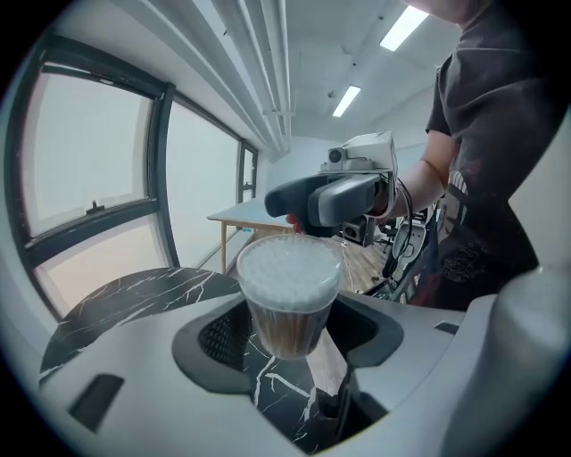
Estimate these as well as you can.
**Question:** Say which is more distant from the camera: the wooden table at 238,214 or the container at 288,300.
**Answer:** The wooden table is the farther one.

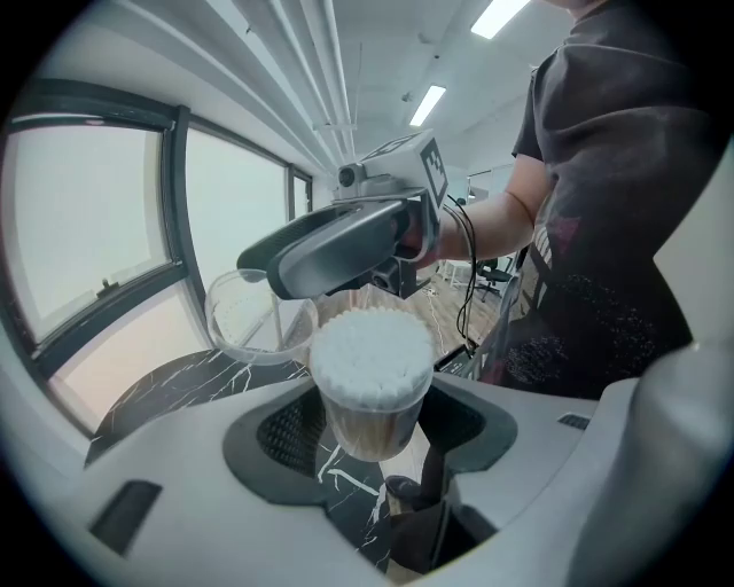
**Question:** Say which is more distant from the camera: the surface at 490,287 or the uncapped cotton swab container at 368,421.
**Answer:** The surface at 490,287 is the farther one.

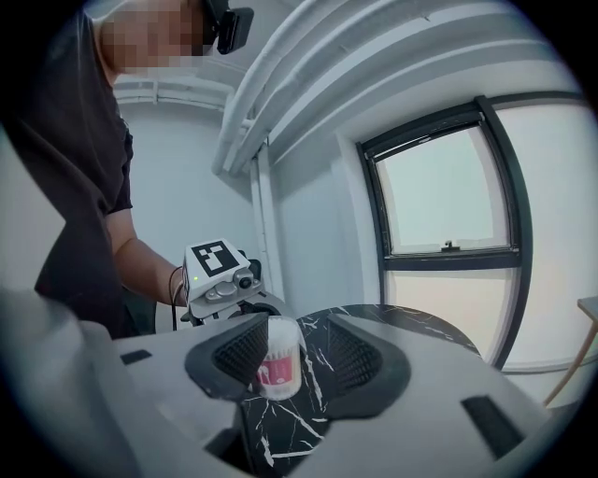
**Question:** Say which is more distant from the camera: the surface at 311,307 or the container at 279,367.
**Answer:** The surface at 311,307 is the farther one.

